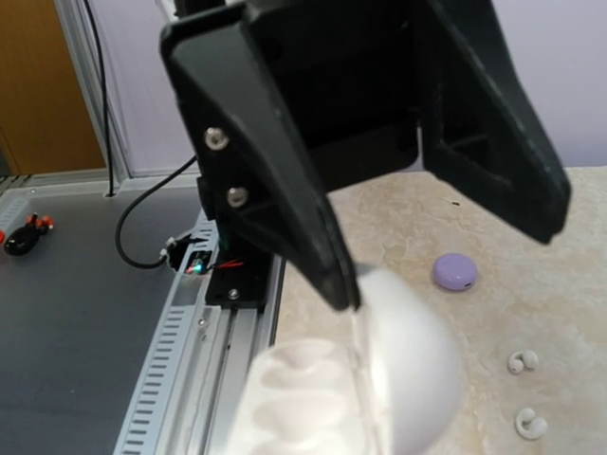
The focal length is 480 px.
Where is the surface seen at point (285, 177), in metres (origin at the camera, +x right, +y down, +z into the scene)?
(-0.003, -0.010, 0.100)

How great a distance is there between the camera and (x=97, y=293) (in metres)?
0.574

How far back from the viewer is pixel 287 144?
10.3 cm

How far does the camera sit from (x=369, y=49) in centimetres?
14.4

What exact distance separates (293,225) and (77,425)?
432mm

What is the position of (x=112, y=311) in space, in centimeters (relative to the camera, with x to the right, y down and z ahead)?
(-22.0, 9.9, 54.6)

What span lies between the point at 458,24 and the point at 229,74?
0.061 metres

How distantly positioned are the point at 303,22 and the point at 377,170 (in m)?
0.061

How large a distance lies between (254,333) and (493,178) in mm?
409

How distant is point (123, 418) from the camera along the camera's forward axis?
16.80 inches

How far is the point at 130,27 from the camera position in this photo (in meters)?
0.658

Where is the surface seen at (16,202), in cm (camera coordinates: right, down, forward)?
(-49.7, -4.5, 77.9)

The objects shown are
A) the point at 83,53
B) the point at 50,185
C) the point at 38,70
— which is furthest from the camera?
the point at 38,70

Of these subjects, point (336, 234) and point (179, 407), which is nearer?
point (336, 234)

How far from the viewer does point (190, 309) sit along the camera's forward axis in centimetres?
53.5

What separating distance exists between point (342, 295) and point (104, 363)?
46.3 cm

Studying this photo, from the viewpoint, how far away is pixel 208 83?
0.377 feet

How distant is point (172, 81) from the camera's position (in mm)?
128

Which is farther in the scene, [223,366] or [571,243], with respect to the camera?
[571,243]

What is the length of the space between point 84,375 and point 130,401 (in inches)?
2.71

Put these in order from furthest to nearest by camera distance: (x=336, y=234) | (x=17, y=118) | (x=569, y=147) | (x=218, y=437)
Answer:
(x=17, y=118)
(x=569, y=147)
(x=218, y=437)
(x=336, y=234)

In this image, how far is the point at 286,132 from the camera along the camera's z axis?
10.4 cm

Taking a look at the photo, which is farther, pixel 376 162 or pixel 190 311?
pixel 190 311
